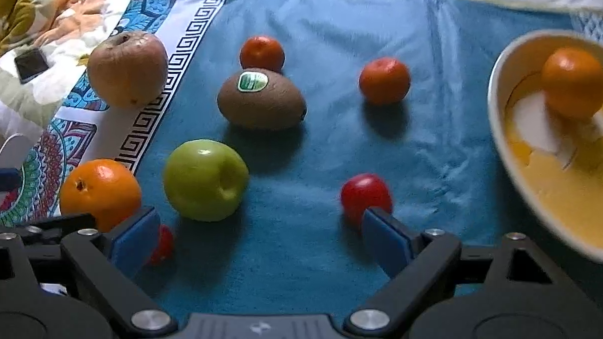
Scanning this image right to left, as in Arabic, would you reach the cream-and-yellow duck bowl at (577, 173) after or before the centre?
before
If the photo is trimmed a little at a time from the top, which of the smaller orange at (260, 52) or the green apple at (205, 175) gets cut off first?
the smaller orange
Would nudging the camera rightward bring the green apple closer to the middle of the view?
no
